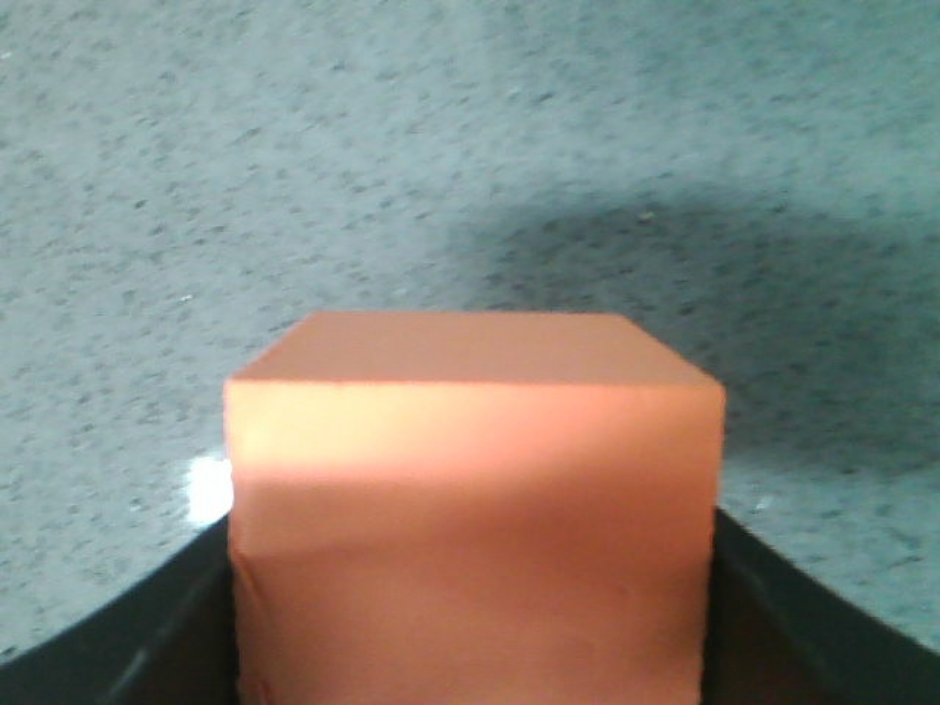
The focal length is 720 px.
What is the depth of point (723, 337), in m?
0.204
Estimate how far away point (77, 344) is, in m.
0.229
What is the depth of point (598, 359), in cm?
10.5
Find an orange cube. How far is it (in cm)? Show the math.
Pixel: (475, 507)
Edge pixels: (232, 508), (713, 508)
Size in pixels = 713 - 232 = 481 px
Real size ~ 6.0 cm
Distance = focal length * real size / size in pixels = 720 * 6.0 / 481 = 9.0 cm
